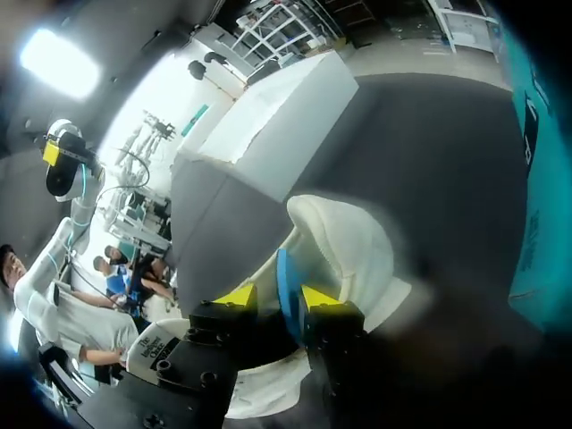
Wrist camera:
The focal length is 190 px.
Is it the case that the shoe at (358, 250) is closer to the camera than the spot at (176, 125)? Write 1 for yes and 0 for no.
1

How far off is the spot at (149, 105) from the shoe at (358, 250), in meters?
4.708 meters

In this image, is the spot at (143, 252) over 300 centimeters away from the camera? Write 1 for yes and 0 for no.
0

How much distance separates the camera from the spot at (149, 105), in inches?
113.1 inches

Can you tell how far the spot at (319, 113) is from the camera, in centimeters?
26.9 centimeters

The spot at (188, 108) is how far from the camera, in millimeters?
3369 millimeters

